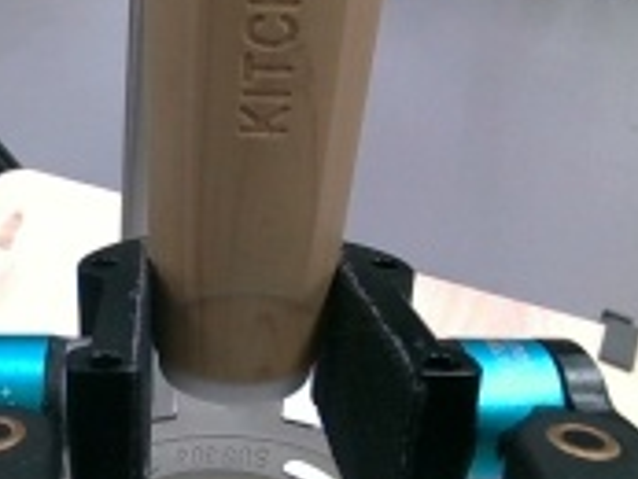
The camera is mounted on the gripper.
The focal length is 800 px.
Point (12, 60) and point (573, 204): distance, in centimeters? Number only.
132.6
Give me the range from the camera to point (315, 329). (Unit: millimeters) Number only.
100
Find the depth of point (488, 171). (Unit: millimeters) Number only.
1830
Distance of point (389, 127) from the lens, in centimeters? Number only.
190.2
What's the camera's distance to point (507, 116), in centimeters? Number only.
203.0
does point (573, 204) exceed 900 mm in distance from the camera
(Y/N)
Y
